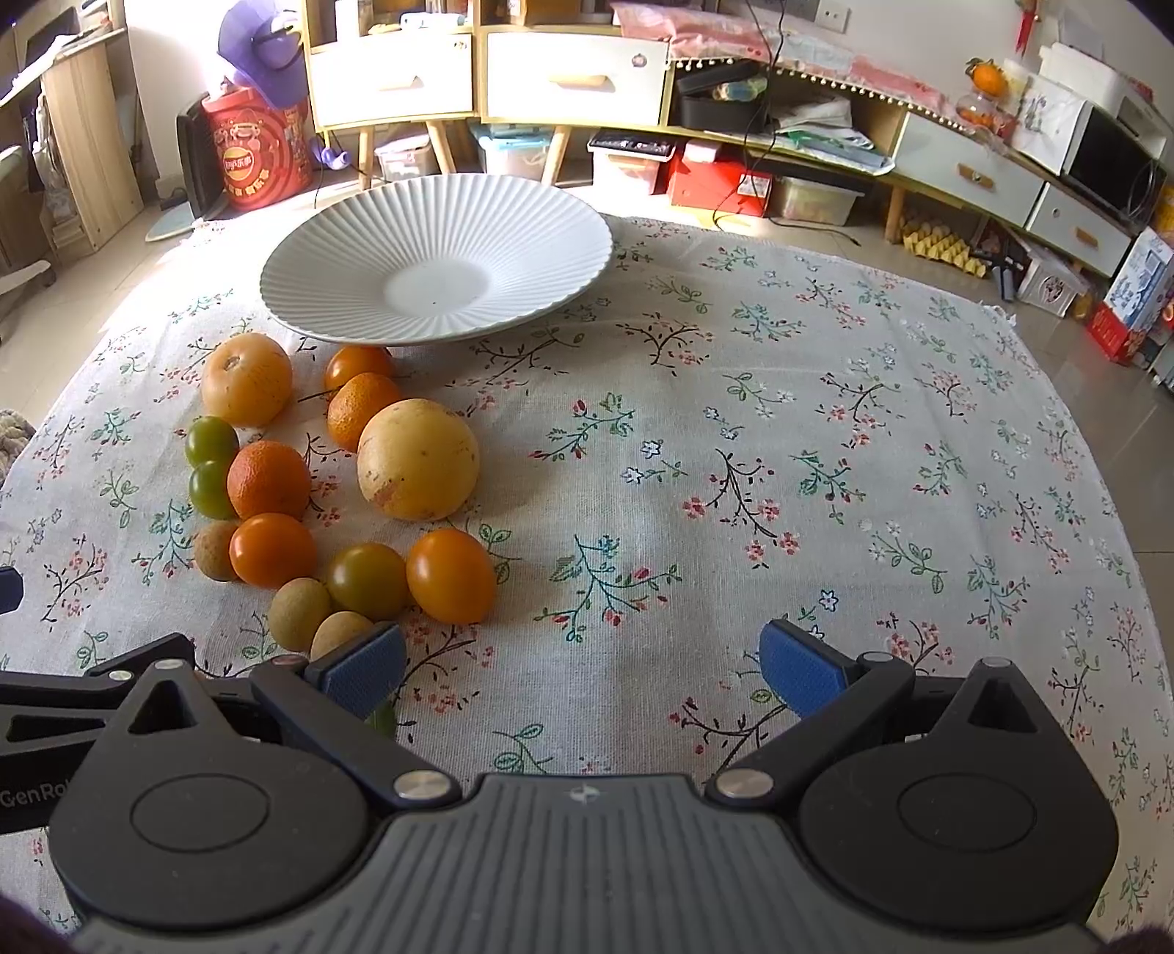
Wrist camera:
width of the yellow fruit located at 417,461 in inches? No need to be exact. 2
Estimate depth: the floral cloth. I need it in inches. No need to be exact. 10
Which object lies further away from the lens, the large orange fruit located at 246,380 or the white ribbed plate? white ribbed plate
How far off is the yellow fruit located at 417,461 from whoever took this picture in inches? No need to be exact. 8
